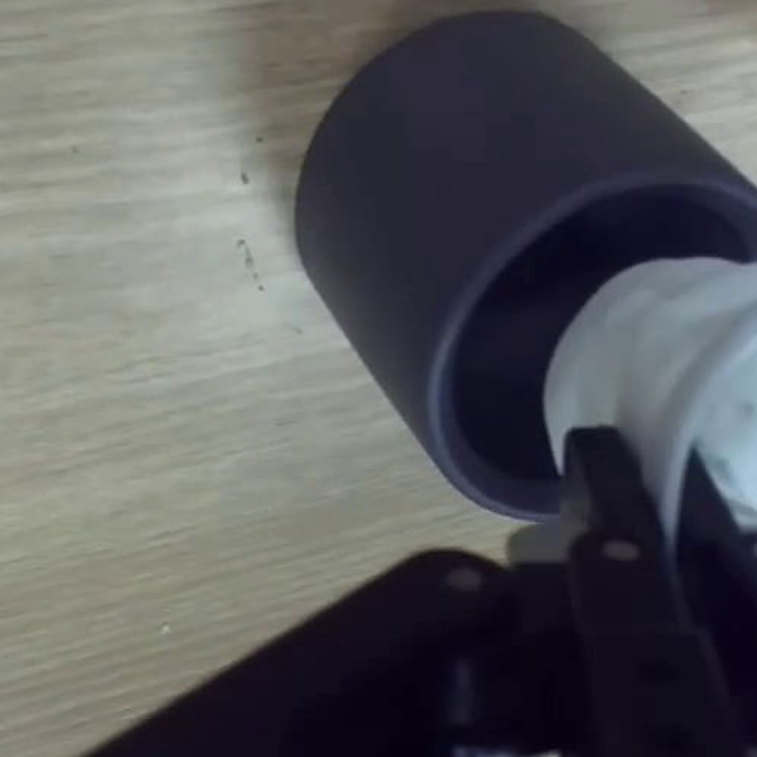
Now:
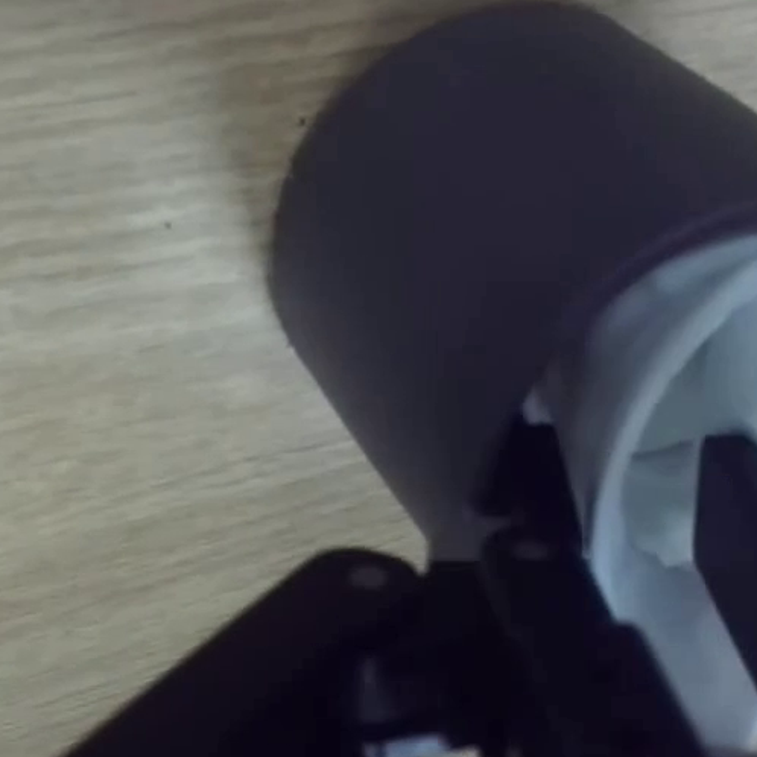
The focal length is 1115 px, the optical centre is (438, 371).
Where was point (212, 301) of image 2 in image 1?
[114, 218]
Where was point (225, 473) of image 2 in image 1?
[129, 371]
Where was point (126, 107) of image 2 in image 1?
[37, 47]
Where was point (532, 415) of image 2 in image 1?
moved
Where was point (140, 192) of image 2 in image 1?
[50, 120]
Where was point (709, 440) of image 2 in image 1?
moved
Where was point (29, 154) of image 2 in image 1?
out of view
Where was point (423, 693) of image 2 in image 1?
on the gripper
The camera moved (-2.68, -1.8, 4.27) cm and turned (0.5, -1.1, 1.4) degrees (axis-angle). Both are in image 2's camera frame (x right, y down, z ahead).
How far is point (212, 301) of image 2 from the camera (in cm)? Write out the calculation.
Match in image 1: (114, 218)
Lens distortion: small
With the camera's turn undone = (114, 218) rotated by (-0.5, 1.1, -1.4) degrees = (134, 236)
Shift in x = 134 − 212 = -78 px
Pixels from centre = 134 − 438 = -304 px
Depth = (focal length × move right − pixels from centre × move ahead) / shift = (1115 × (-2.68) − (-304) × 4.27) / (-78) = (-2988.2 − (-1298.08)) / (-78) = -1690.12 / (-78) = 21.7 cm
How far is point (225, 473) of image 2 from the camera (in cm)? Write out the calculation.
Match in image 1: (129, 371)
Lens distortion: small
With the camera's turn undone = (129, 371) rotated by (-0.5, 1.1, -1.4) degrees = (152, 388)
Shift in y = 388 − 473 = -85 px
Pixels from centre = 388 − 371 = 17 px
Depth = (focal length × move down − pixels from centre × move ahead) / shift = (1115 × (-1.8) − 17 × 4.27) / (-85) = (-2007 − 72.59) / (-85) = -2079.59 / (-85) = 24.5 cm
